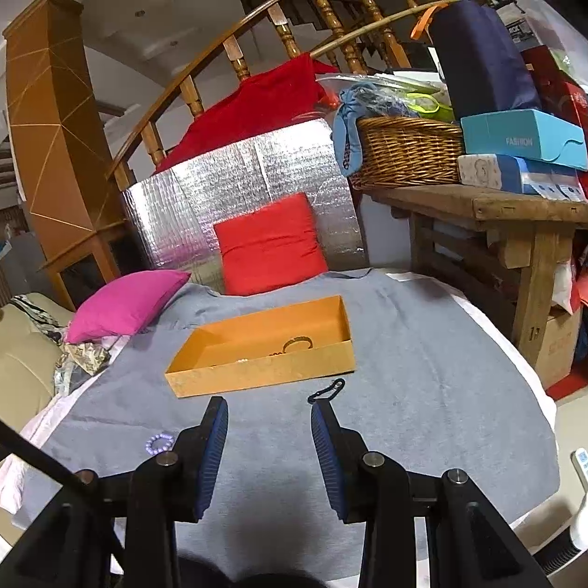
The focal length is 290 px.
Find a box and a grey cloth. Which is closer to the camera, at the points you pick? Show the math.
Box: at (304, 340), depth ≈ 60.4 cm
Grey cloth: at (434, 395), depth ≈ 36.9 cm
Compare the depths: 36.9 < 60.4
Answer: grey cloth
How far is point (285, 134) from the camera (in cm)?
96.6
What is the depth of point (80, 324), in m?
0.836
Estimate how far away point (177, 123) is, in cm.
317.6
